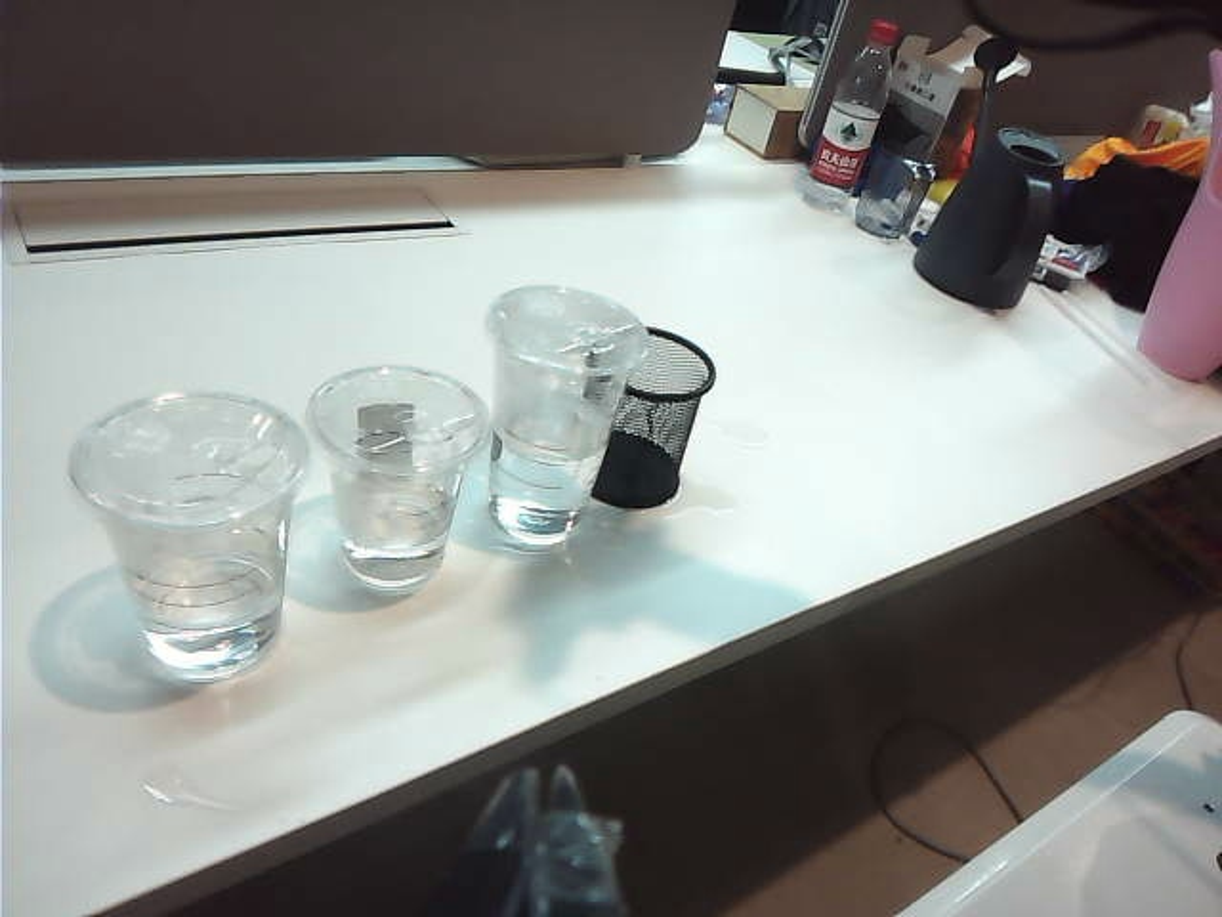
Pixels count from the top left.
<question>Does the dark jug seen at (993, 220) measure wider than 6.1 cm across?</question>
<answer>Yes</answer>
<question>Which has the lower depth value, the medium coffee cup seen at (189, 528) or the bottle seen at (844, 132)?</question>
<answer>The medium coffee cup</answer>
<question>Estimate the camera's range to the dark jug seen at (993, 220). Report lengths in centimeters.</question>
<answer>99.9 cm</answer>
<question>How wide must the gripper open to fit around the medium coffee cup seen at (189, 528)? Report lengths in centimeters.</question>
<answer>8.7 cm</answer>
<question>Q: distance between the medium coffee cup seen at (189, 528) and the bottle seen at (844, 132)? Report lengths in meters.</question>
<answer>1.036 m</answer>
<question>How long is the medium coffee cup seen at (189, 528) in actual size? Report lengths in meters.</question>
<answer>0.136 m</answer>
